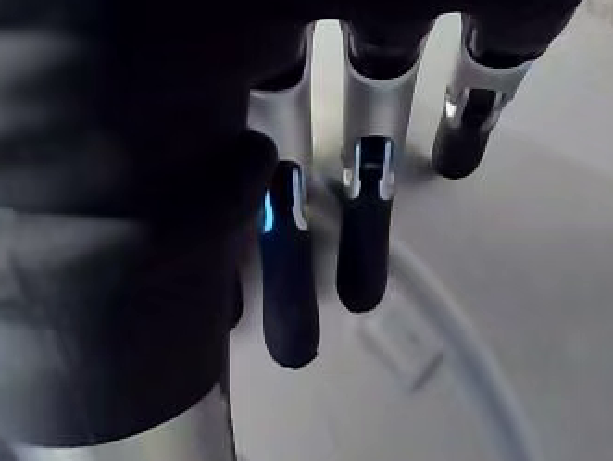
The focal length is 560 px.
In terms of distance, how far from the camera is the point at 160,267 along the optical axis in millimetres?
54

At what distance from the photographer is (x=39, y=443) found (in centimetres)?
5.8

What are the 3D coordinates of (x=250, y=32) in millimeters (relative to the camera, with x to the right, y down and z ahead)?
(-5, -18, 56)

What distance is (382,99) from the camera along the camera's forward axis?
0.133 meters

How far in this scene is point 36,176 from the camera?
0.170 ft

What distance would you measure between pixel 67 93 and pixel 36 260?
1.5 cm

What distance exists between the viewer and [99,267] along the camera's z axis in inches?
2.08

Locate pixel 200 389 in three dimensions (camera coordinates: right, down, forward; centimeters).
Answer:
(-1.1, 1.7, 5.9)

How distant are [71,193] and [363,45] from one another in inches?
2.98

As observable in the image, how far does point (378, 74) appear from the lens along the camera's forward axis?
0.411 ft

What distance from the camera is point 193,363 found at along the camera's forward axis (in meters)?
0.056

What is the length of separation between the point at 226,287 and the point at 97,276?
0.015 m

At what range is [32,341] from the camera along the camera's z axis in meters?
0.054

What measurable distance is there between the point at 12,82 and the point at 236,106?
0.065 feet

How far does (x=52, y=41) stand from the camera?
0.159ft

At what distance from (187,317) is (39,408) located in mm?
18

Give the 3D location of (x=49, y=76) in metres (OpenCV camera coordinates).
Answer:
(-0.021, -0.012, 0.049)
